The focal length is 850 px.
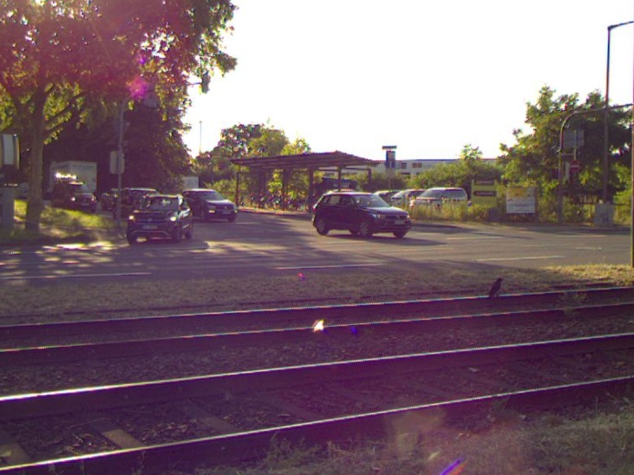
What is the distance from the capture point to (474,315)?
430 inches

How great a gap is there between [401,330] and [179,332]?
2732mm

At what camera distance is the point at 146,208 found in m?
28.2

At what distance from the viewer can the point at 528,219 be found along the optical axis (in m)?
42.9

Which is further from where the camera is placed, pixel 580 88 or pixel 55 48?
pixel 580 88

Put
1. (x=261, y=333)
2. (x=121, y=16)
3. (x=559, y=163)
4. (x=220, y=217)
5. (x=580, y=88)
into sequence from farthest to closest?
1. (x=580, y=88)
2. (x=559, y=163)
3. (x=220, y=217)
4. (x=121, y=16)
5. (x=261, y=333)

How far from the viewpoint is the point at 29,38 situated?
120 feet

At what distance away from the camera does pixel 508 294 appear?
13.5 metres

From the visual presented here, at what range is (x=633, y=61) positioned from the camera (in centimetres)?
1800

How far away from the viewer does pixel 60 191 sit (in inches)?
1866

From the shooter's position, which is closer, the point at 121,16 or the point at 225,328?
the point at 225,328

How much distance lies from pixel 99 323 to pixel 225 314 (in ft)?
5.37

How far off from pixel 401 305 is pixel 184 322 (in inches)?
134

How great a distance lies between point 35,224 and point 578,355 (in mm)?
25970

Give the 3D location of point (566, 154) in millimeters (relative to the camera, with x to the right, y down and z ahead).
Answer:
(12227, -3963, 43379)

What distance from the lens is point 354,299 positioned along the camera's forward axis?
38.4 feet

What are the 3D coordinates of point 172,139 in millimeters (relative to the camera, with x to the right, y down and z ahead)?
(-13430, -8621, 77395)

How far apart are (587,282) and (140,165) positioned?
2590 inches

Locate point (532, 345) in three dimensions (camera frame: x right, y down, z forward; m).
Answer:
(2.11, 1.02, 8.77)

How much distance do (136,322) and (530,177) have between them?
38248 mm

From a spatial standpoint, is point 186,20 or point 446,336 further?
point 186,20

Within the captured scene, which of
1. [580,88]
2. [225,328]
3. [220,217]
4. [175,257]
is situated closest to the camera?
[225,328]

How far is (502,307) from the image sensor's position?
439 inches
